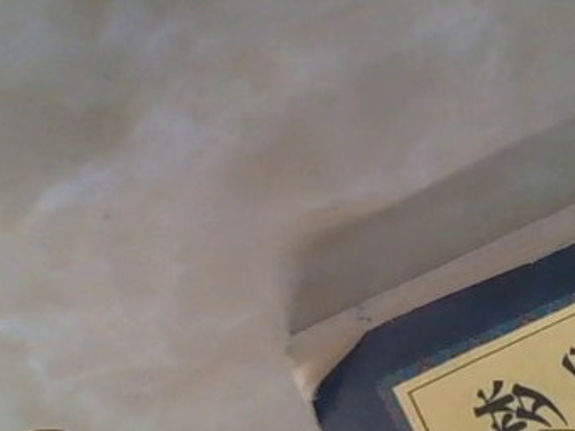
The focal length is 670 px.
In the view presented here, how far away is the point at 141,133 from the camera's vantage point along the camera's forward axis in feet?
0.433

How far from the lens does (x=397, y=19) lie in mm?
127

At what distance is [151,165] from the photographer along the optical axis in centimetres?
13.2

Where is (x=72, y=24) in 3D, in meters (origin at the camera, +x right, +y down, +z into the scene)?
(-0.042, -0.037, 0.130)

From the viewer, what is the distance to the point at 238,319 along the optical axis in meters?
0.135

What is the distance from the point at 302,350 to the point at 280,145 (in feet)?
0.131

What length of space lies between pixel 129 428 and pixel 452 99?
0.093m

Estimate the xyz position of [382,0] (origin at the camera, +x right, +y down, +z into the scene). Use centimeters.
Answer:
(1.8, -4.1, 12.7)

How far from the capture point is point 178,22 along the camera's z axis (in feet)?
0.425

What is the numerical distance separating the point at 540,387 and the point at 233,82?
0.082 meters

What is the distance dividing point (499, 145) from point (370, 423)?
5.8 centimetres

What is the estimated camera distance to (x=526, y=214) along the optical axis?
0.426 ft

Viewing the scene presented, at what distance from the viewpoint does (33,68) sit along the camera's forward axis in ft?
0.432

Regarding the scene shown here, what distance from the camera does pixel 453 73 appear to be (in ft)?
0.420

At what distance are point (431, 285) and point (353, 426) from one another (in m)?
0.030

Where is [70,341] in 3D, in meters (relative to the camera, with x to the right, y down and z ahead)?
(-0.044, 0.026, 0.137)

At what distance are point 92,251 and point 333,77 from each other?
0.194 ft

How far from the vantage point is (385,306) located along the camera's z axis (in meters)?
0.127
